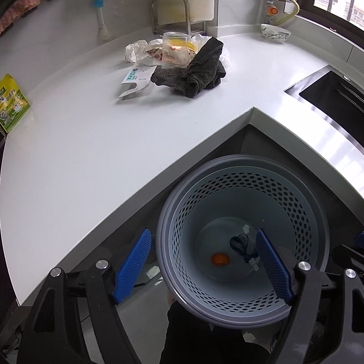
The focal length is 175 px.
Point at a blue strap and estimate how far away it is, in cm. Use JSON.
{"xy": [240, 243], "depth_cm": 46.0}
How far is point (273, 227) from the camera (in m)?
0.380
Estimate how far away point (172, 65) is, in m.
0.286
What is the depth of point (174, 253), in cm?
25.1
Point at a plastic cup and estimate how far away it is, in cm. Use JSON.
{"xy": [175, 47], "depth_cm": 26.6}
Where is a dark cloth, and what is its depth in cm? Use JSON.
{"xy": [200, 76], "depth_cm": 22.8}
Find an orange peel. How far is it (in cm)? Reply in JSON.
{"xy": [219, 259], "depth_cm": 42.5}
